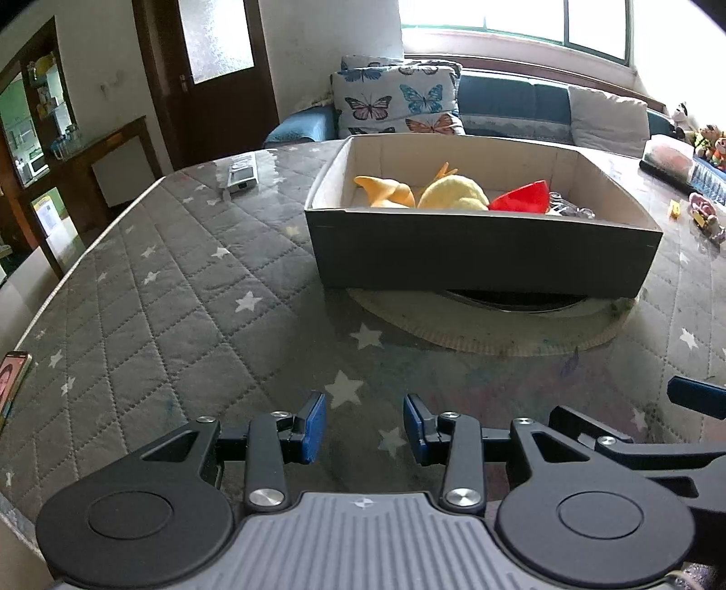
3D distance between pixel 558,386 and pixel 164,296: 0.326 m
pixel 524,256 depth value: 0.208 m
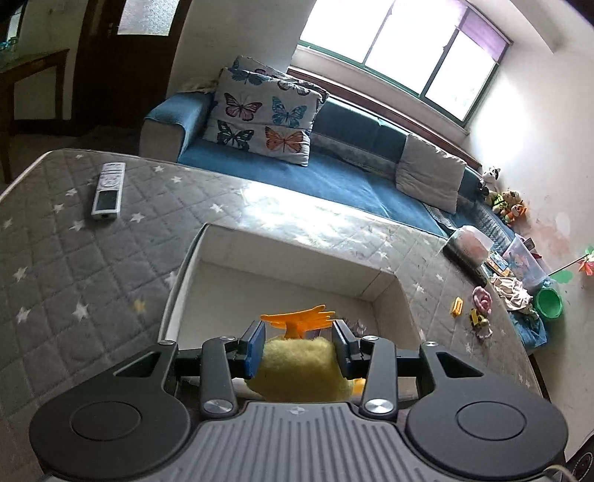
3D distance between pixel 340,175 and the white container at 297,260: 1.337 m
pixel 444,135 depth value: 2.318 m
